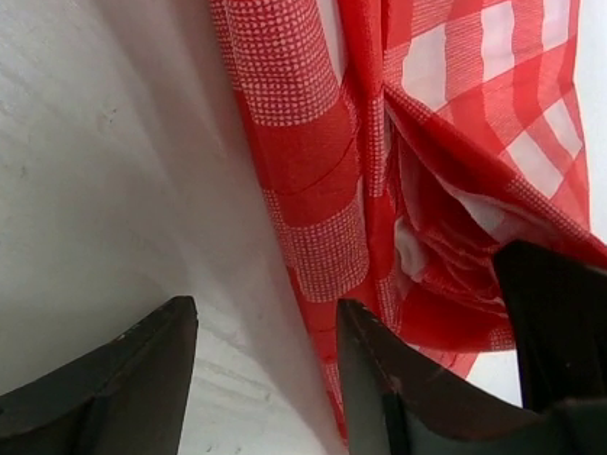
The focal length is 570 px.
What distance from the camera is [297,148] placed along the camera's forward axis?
127mm

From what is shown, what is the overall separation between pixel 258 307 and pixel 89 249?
0.203 feet

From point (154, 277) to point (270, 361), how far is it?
0.057 m

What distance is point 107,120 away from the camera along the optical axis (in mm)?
127

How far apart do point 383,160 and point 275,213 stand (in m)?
0.033

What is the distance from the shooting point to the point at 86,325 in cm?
13.0

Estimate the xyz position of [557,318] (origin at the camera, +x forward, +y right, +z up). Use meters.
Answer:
(0.159, 0.071, -0.025)

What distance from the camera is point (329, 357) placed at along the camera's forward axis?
0.178 metres

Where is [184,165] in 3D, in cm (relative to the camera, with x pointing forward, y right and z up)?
(14.6, -3.0, 1.6)

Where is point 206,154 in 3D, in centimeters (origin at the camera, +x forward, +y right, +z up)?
(15.1, -2.6, 1.9)

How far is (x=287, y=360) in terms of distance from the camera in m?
0.190

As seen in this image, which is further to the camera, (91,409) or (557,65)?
(557,65)

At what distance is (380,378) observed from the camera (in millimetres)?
90

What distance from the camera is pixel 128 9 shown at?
0.418 feet

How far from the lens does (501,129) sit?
9.42 inches

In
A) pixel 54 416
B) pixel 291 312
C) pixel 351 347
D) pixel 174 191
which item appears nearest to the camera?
pixel 54 416

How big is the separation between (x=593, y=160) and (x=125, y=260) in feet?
1.422

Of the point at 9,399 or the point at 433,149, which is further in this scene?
the point at 433,149

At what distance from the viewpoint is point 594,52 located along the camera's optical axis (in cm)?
41.6

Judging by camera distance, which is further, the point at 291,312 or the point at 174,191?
the point at 291,312

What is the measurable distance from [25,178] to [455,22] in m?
0.150

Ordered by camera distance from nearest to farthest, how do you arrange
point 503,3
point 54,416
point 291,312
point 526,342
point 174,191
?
point 54,416, point 174,191, point 526,342, point 291,312, point 503,3
